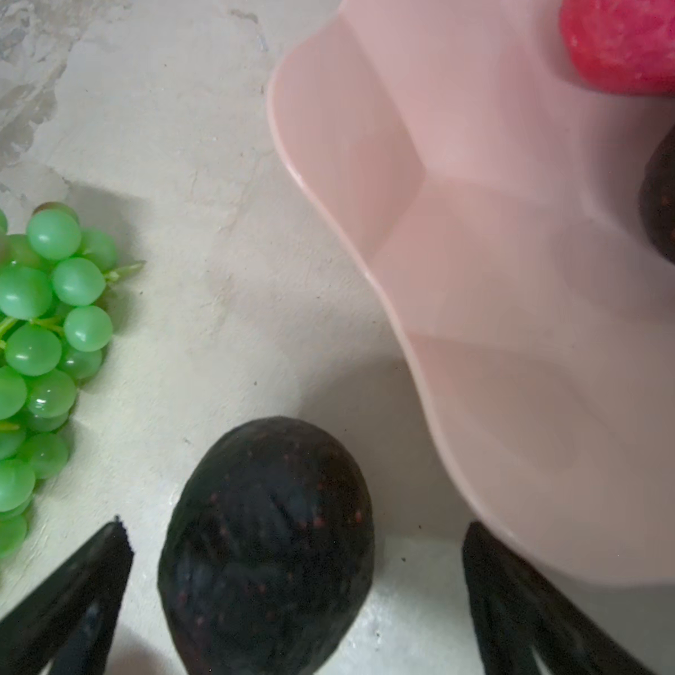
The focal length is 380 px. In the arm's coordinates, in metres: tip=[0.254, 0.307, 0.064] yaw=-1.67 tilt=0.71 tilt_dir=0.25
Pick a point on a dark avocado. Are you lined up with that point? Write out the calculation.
Dark avocado: at (266, 561)
Going straight down, the gripper lands at: (292, 550)
Offset right in the picture ≈ -0.002 m
Offset up in the picture ≈ 0.001 m
Picture right, in the arm's axes = (cos(yaw), sin(yaw)) = (cos(-1.67), sin(-1.67)) = (-0.099, -0.995)
Picture up, in the arm's axes = (-sin(yaw), cos(yaw)) = (0.995, -0.099)
Move = offset right × picture right + offset up × picture up = -0.002 × (-0.099, -0.995) + 0.001 × (0.995, -0.099) = (0.001, 0.002) m
Target = tip + move = (0.254, 0.307) + (0.001, 0.002) = (0.255, 0.309) m
Length of the move = √(0.001² + 0.002²) = 0.002 m
Lined up (within 0.02 m)? 0.002 < 0.02, so yes
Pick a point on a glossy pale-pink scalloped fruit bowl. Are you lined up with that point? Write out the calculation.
Glossy pale-pink scalloped fruit bowl: at (634, 406)
Going straight down, the gripper lands at: (292, 550)
Offset right in the picture ≈ 0.086 m
Offset up in the picture ≈ 0.033 m
Picture right, in the arm's axes = (cos(yaw), sin(yaw)) = (cos(-1.67), sin(-1.67)) = (-0.099, -0.995)
Picture up, in the arm's axes = (-sin(yaw), cos(yaw)) = (0.995, -0.099)
Move = offset right × picture right + offset up × picture up = 0.086 × (-0.099, -0.995) + 0.033 × (0.995, -0.099) = (0.024, -0.089) m
Target = tip + move = (0.254, 0.307) + (0.024, -0.089) = (0.278, 0.218) m
Length of the move = √(0.024² + (-0.089)²) = 0.092 m
Lined up (within 0.02 m)? 0.092 ≥ 0.02, so no
